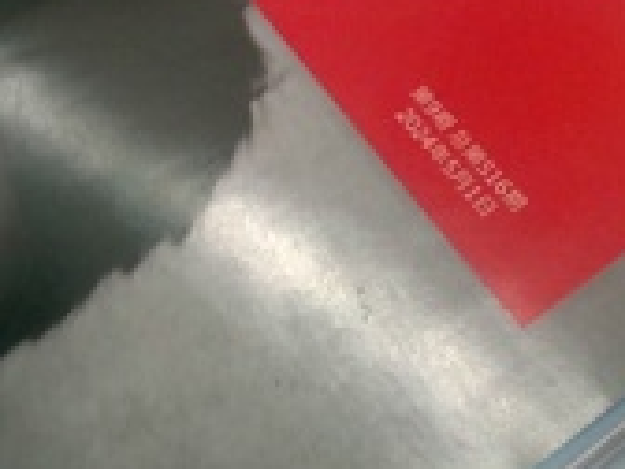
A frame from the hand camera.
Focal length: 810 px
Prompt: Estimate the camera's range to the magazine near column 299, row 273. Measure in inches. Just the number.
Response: 3.6

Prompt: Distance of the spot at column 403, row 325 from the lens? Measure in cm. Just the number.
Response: 8.9

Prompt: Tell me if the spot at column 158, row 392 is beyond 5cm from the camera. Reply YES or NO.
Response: YES

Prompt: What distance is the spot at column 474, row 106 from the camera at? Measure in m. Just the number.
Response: 0.097

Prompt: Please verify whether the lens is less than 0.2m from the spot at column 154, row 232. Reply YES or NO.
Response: YES

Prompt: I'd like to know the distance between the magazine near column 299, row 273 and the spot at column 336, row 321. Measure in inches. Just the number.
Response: 0.3

